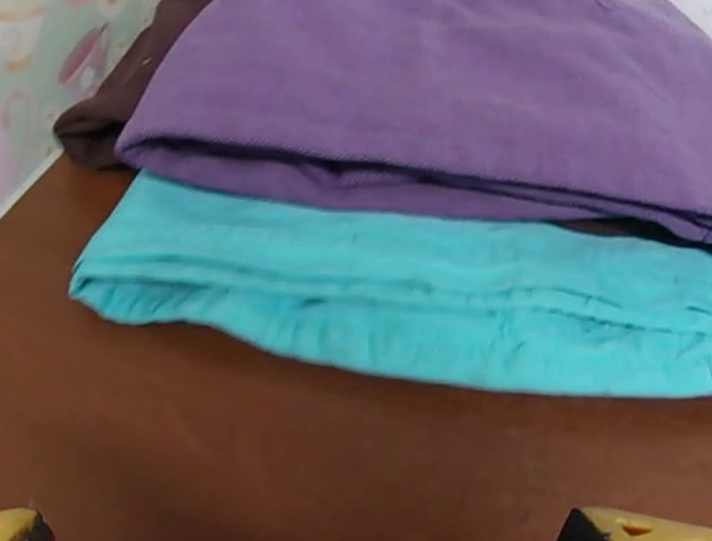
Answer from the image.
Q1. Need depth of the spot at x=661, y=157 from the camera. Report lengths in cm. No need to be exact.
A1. 22 cm.

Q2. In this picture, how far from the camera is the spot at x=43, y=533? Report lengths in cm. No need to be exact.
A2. 9 cm.

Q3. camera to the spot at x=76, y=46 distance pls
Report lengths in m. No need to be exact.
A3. 0.36 m.

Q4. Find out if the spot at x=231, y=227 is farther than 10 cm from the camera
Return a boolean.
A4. True

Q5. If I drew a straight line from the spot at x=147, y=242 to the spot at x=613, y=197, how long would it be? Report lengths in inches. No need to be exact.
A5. 8 in.

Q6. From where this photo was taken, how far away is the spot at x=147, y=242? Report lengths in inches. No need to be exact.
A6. 9 in.

